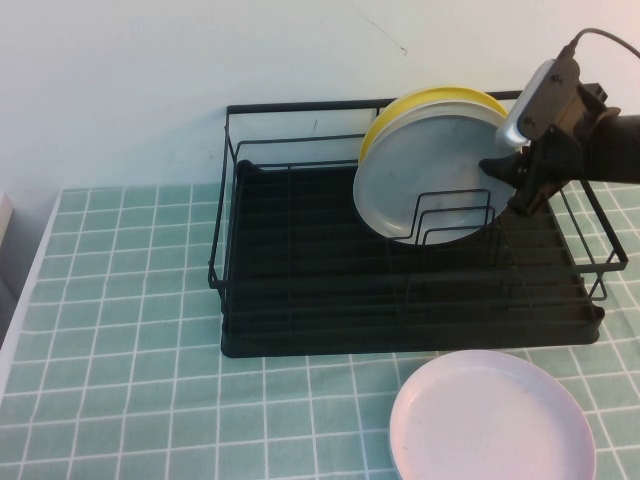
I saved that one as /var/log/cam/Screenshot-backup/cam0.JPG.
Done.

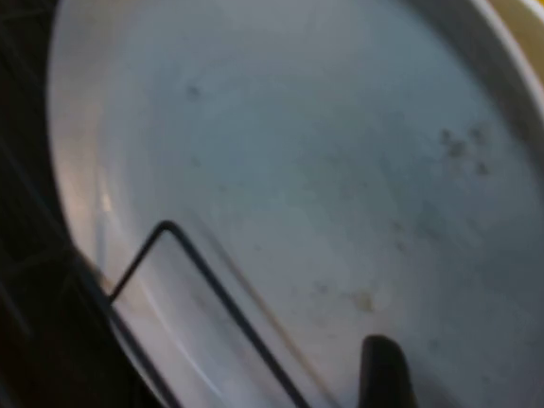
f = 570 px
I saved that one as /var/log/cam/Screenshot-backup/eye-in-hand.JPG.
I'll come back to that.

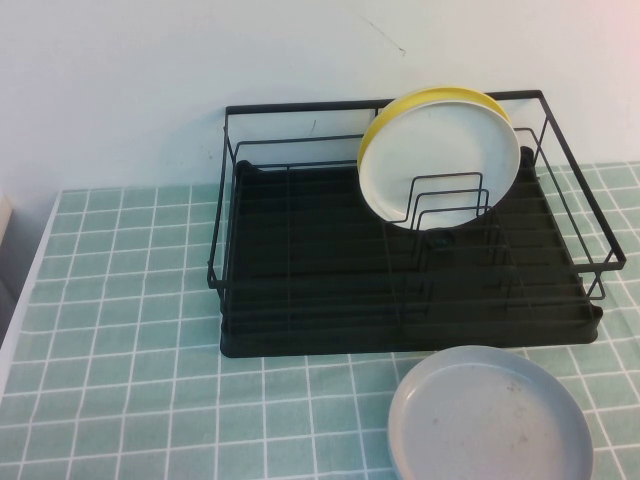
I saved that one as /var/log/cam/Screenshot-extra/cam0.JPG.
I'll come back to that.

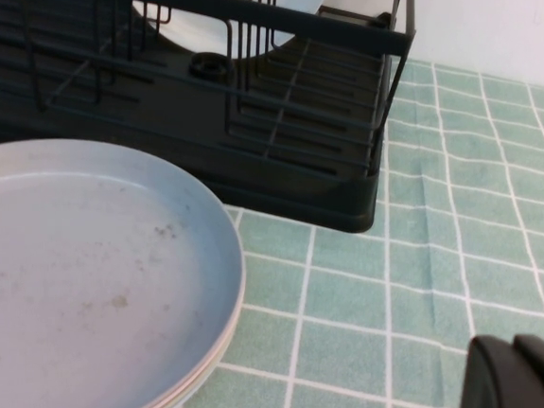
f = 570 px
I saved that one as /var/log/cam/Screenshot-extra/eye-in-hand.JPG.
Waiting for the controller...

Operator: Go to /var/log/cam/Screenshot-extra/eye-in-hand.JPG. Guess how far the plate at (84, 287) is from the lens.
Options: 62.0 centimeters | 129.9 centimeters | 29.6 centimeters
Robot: 29.6 centimeters
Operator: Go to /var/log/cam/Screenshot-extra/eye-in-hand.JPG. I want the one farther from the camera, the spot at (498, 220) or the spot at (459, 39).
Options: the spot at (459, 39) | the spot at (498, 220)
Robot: the spot at (459, 39)
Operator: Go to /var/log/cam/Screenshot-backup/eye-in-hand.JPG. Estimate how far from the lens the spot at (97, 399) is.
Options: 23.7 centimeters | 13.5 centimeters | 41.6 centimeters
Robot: 23.7 centimeters
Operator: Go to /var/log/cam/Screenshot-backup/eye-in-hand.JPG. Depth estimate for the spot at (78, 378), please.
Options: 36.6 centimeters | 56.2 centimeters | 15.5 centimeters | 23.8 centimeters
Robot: 23.8 centimeters
